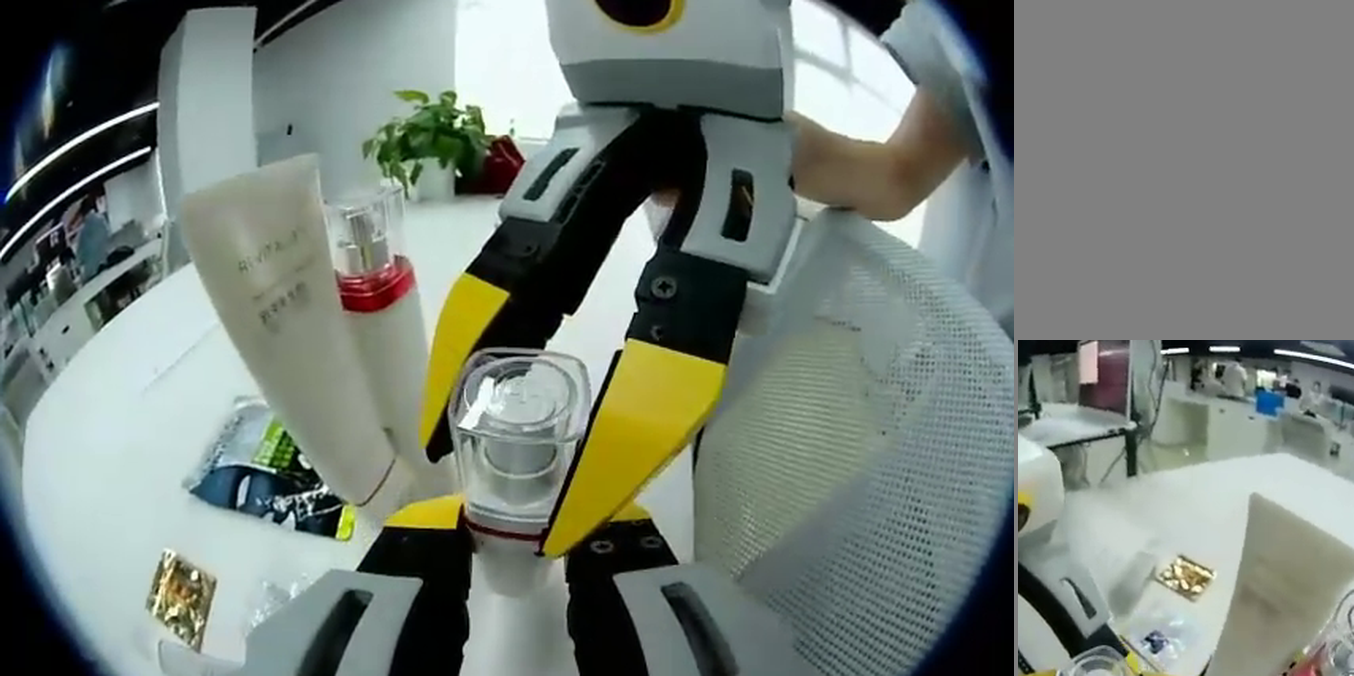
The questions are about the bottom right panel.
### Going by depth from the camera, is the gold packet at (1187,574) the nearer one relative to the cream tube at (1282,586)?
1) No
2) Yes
1

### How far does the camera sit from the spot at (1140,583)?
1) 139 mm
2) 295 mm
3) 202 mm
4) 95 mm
2

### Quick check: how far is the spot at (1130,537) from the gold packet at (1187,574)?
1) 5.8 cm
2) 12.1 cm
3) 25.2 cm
2

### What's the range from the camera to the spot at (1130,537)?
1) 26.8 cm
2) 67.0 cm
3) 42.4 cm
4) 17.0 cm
3

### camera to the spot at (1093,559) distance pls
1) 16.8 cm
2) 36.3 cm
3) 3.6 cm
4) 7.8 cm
2

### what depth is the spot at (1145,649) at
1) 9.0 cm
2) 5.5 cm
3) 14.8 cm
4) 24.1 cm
4

